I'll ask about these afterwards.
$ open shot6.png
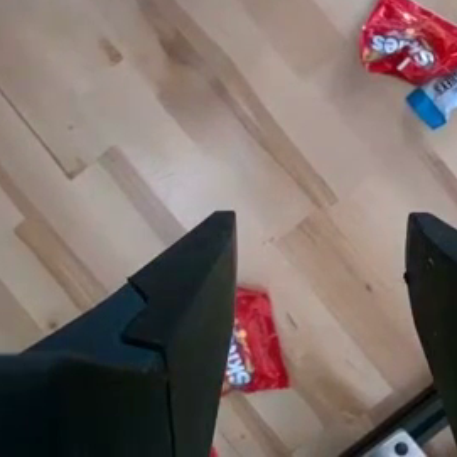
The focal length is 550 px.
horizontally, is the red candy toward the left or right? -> right
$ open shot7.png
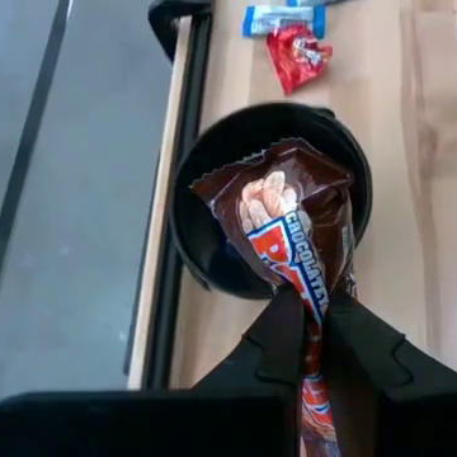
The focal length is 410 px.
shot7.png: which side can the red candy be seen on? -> right
